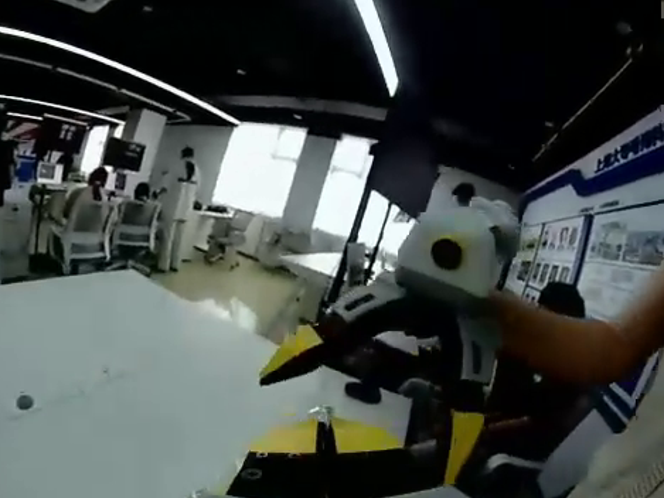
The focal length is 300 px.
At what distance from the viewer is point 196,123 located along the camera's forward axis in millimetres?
5792

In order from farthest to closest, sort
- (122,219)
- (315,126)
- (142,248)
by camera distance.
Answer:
(315,126)
(142,248)
(122,219)

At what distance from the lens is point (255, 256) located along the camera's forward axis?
5.365 metres

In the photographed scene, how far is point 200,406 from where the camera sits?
0.489m

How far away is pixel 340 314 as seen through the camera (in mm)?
205

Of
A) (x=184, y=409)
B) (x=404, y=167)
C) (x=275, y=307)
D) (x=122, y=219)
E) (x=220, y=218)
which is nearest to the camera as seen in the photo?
(x=184, y=409)

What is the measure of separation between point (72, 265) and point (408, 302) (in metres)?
3.032

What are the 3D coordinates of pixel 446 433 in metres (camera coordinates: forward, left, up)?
(0.132, -0.064, -0.099)

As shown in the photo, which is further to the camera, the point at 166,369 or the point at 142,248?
the point at 142,248

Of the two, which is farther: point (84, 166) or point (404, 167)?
point (84, 166)

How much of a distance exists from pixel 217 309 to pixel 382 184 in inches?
103.34

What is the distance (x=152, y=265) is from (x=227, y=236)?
1445mm

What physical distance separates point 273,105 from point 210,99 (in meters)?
1.393

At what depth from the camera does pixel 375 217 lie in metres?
4.907

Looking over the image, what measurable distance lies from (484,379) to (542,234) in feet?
11.902

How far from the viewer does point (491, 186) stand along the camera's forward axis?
443.9 cm

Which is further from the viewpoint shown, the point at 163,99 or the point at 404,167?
the point at 163,99

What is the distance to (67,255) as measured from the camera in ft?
5.842

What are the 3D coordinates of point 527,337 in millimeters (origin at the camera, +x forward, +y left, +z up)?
(240, -194, -81)

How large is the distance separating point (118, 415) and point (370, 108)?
14.556ft

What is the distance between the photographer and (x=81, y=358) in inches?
17.88

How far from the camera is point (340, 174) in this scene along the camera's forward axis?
5.191 metres

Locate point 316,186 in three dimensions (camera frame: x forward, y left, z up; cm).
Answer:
(527.5, 27.3, 112.7)
